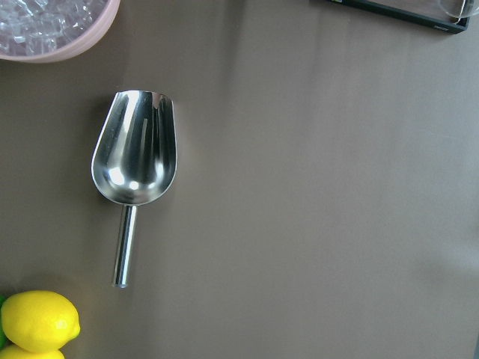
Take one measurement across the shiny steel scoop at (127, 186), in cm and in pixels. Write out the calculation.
Actual size ≈ 8.3 cm
Opposite edges: (91, 174), (159, 197)
Apparent size = √((159 - 91)² + (197 - 174)²) = 72 px
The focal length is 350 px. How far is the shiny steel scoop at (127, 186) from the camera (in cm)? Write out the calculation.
Distance from the camera = focal length · actual size / apparent size = 350 · 8.3 / 72 = 40.3 cm
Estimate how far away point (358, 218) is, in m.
0.47
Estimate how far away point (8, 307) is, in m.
0.39
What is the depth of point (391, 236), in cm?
47.2
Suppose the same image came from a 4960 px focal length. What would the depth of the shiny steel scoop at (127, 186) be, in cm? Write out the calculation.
Distance from the camera = focal length · actual size / apparent size = 4960 · 8.3 / 72 = 571.8 cm
